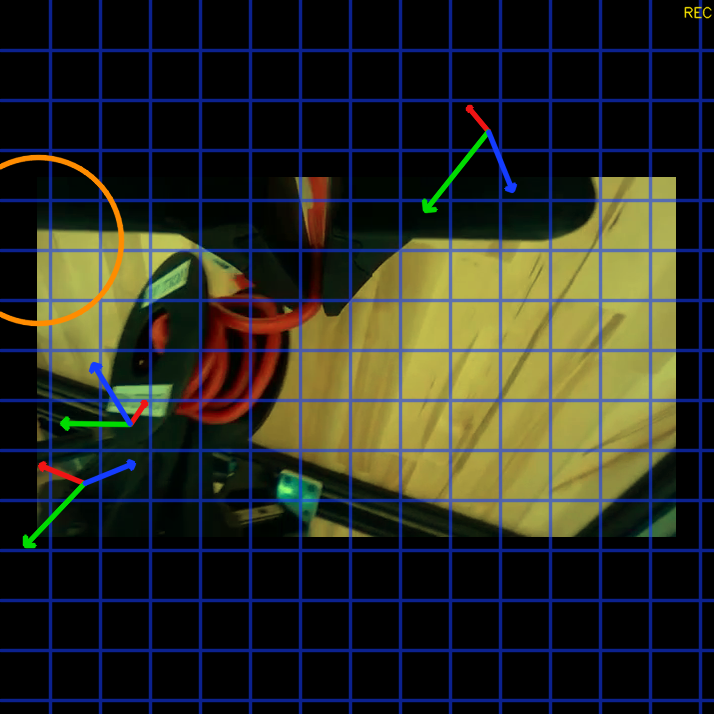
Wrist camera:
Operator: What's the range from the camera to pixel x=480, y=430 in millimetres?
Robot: 304 mm
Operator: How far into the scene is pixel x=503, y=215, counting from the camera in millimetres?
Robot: 35 mm
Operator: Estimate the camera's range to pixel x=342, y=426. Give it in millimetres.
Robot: 344 mm
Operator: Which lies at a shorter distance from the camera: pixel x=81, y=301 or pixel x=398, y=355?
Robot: Pixel x=398, y=355
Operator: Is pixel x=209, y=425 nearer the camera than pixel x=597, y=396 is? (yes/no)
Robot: Yes
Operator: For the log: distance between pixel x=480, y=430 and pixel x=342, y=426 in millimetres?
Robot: 137 mm
